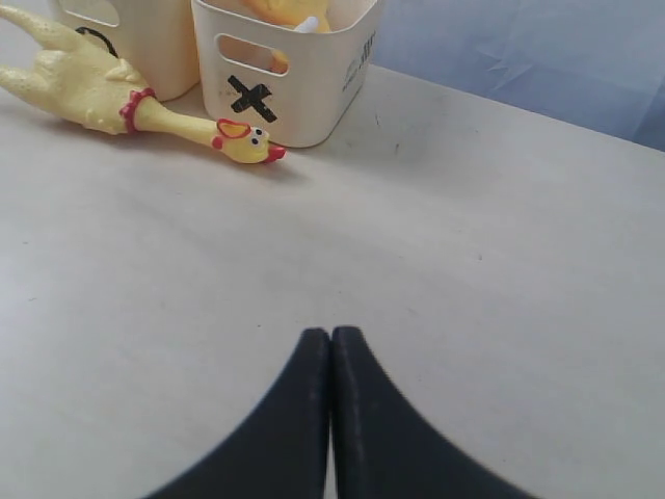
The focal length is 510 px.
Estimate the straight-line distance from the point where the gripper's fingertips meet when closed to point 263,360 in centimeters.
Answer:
28.3

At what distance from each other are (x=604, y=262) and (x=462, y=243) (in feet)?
0.465

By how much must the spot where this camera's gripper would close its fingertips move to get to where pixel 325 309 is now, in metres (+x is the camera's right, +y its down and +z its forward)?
(-0.004, 0.037, 0.310)

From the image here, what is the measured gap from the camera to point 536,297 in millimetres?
469

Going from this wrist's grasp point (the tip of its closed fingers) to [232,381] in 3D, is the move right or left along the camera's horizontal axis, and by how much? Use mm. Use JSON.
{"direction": "left", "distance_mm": 72}

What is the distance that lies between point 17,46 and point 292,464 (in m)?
0.768

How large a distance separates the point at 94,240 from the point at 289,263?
0.565 feet

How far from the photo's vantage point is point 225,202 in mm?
509

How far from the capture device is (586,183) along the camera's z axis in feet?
1.985

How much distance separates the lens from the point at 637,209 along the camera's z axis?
0.581 m

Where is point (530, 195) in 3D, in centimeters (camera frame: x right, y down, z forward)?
(22.3, -3.5, 57.5)

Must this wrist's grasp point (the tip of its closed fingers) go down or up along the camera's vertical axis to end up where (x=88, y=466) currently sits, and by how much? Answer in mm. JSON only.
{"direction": "down", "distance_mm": 118}

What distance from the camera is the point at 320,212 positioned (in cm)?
51.5

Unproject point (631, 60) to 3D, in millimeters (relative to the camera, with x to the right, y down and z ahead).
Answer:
(414, -230, 713)

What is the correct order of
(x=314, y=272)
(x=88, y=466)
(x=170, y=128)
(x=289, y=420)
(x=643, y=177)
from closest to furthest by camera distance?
(x=289, y=420), (x=88, y=466), (x=314, y=272), (x=170, y=128), (x=643, y=177)

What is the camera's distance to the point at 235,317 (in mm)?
414

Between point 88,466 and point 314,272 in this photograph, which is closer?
point 88,466

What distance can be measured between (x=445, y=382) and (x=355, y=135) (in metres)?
0.326

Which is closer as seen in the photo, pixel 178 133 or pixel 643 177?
pixel 178 133

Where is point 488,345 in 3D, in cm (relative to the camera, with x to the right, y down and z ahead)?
(13.1, 9.8, 42.5)

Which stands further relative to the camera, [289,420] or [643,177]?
[643,177]

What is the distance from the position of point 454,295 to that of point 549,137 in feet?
1.054

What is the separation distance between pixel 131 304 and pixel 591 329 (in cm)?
39.0

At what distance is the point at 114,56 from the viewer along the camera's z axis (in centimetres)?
56.4

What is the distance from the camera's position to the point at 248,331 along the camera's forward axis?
0.407 metres

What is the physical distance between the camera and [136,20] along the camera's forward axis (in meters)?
0.531

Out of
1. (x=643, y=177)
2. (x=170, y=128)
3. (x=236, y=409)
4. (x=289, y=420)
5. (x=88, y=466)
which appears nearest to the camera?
(x=289, y=420)
